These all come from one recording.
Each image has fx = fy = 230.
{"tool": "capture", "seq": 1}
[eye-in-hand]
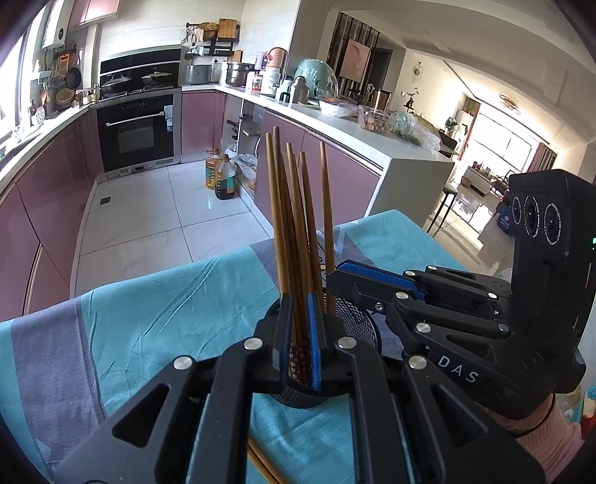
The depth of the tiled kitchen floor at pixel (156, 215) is 1.37 meters.
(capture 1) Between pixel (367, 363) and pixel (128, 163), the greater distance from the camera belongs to pixel (128, 163).
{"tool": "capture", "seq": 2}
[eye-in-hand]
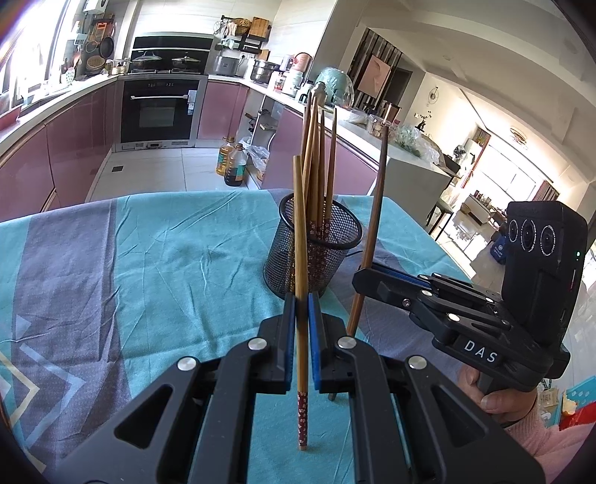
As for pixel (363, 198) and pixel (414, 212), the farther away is pixel (414, 212).
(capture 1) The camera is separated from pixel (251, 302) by 0.26 meters.
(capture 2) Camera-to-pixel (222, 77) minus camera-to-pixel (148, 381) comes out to 1.55 meters.
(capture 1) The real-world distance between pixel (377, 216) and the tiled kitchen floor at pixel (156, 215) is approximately 1.48 meters.
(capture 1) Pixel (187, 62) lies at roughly 1.62 meters from the camera.
